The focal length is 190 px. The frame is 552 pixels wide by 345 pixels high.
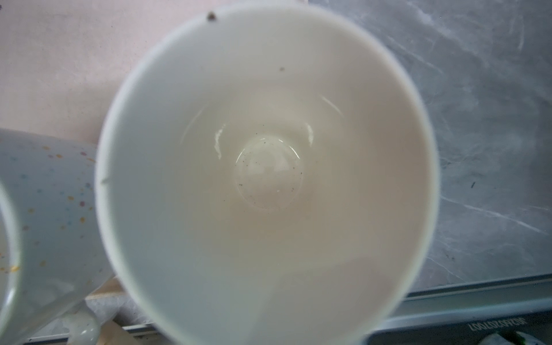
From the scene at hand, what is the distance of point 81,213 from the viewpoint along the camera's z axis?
0.269 ft

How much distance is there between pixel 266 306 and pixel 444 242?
0.567 ft

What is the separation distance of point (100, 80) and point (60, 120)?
0.149 ft

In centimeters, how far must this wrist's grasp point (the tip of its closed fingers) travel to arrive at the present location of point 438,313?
16.2

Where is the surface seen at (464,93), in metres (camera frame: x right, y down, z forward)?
(0.160, -0.057, 0.159)

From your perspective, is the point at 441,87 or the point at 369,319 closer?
the point at 369,319

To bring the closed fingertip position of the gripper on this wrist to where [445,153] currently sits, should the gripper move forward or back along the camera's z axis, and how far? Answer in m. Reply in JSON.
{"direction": "forward", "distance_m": 0.064}

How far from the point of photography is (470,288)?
0.156 m

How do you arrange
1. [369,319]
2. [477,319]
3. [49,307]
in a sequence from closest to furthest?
[369,319]
[49,307]
[477,319]

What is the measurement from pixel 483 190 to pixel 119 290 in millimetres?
297

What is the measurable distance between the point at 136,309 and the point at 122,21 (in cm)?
22.1

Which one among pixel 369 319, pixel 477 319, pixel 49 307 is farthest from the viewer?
pixel 477 319

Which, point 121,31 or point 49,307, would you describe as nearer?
point 49,307

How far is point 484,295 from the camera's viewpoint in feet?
0.512

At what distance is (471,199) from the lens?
157mm

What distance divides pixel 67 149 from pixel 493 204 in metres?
0.288

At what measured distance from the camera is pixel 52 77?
15.9 centimetres

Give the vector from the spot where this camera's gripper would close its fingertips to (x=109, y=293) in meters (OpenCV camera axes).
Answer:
(-0.121, 0.039, 0.052)

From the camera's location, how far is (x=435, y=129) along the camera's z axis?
158 millimetres

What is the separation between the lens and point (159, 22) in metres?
0.158

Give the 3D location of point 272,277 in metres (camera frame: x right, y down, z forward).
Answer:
(0.001, 0.039, 0.074)

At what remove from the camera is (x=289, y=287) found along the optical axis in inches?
2.62

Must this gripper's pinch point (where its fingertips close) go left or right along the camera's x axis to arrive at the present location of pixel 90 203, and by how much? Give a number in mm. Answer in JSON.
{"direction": "left", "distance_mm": 79}

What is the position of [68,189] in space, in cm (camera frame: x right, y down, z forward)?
(-8.3, 0.9, 8.0)

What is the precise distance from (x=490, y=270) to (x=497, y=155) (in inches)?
3.44

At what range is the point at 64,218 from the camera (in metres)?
0.075
